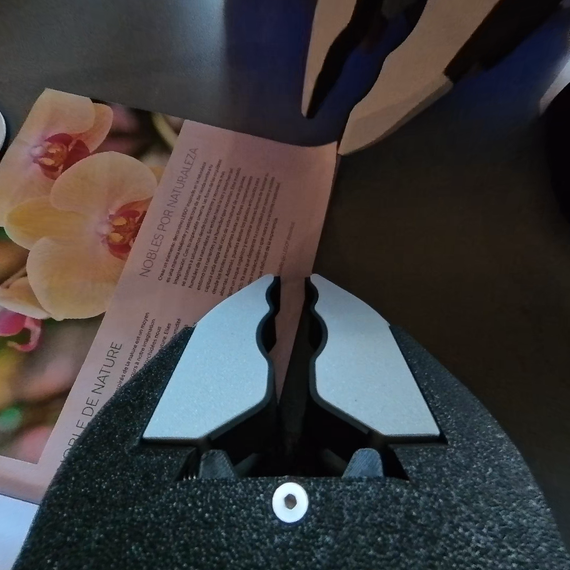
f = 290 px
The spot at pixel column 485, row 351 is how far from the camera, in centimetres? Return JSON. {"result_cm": 13.5}
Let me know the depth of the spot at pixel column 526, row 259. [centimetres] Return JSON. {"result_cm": 15.0}
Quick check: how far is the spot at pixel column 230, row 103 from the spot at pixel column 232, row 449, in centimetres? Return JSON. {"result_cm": 18.4}
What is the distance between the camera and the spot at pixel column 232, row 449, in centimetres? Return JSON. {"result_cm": 6.7}
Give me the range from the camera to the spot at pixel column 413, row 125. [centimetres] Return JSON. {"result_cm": 17.5}
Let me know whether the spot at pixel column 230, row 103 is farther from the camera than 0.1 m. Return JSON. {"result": true}
